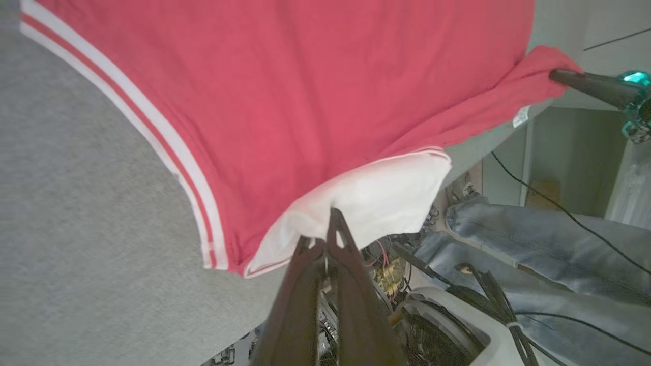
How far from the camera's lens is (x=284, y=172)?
0.19m

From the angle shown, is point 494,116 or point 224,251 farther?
point 494,116

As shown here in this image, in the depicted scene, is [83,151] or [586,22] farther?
[586,22]

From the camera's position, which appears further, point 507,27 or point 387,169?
point 507,27

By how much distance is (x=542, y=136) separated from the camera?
874mm

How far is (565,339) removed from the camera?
0.53 metres

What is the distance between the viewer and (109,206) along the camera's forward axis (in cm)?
13.9

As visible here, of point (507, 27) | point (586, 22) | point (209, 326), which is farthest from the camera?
point (586, 22)

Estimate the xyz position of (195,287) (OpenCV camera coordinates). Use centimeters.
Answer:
(-9.9, 7.2, 18.7)

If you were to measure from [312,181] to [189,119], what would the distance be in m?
0.10

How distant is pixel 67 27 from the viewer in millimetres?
106

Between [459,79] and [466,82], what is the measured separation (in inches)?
0.55

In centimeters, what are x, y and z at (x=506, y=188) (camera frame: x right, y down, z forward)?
(69.5, -2.2, 93.9)

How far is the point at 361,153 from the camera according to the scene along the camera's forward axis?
8.42 inches

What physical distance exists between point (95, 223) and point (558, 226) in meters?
0.94

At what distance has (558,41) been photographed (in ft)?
1.16

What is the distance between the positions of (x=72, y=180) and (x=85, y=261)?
5.1 cm

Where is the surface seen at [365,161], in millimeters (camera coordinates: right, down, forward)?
(36, -29, 219)

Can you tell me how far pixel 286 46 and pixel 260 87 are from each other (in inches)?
1.22

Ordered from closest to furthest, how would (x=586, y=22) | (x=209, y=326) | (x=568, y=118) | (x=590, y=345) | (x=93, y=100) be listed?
(x=93, y=100)
(x=209, y=326)
(x=586, y=22)
(x=590, y=345)
(x=568, y=118)

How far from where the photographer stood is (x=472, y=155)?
346 millimetres

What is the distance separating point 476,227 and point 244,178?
0.89 m

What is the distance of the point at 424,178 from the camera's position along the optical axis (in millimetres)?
147
